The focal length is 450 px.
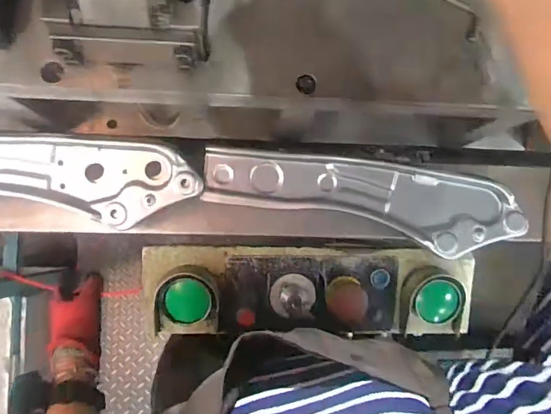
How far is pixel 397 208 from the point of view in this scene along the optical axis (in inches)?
24.11

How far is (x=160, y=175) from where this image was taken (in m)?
0.589

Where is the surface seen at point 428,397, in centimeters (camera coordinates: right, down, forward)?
(10.2, 12.7, 29.8)

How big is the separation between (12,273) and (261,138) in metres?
0.738

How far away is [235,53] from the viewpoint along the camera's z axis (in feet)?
1.993

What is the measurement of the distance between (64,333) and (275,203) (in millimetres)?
324

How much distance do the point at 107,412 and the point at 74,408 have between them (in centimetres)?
29.8

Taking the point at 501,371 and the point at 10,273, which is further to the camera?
the point at 10,273

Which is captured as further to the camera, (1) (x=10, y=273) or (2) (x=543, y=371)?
(1) (x=10, y=273)

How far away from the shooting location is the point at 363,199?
616 mm

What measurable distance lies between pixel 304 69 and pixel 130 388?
628 millimetres

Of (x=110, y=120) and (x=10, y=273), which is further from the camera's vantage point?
(x=10, y=273)

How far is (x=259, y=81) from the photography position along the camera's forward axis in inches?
24.74

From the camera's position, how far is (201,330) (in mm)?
661

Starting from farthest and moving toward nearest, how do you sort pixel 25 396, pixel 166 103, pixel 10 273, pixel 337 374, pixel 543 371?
pixel 10 273, pixel 166 103, pixel 25 396, pixel 337 374, pixel 543 371

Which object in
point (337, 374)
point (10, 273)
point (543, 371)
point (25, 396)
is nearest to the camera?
point (543, 371)

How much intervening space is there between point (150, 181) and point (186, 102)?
124 mm

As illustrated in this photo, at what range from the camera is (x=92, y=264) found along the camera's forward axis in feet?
4.485

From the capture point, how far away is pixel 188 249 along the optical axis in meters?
0.651

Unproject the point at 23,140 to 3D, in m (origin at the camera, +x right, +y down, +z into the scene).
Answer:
(-0.321, -0.084, 0.571)

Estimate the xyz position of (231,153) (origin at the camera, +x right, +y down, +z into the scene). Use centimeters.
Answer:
(-6.0, -7.2, 60.8)

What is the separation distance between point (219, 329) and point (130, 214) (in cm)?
21.5

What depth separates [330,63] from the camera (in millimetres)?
609
